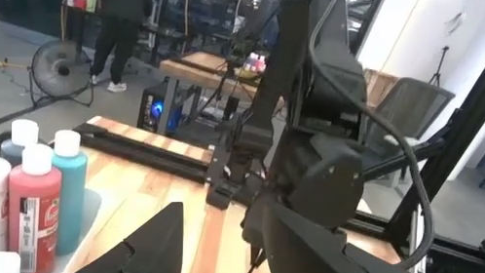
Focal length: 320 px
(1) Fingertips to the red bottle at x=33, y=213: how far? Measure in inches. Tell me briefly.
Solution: Around 11 inches to the red bottle at x=33, y=213.
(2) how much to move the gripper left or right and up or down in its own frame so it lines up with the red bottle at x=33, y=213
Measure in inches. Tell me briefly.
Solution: You'd move 7 inches to the left and 4 inches down.
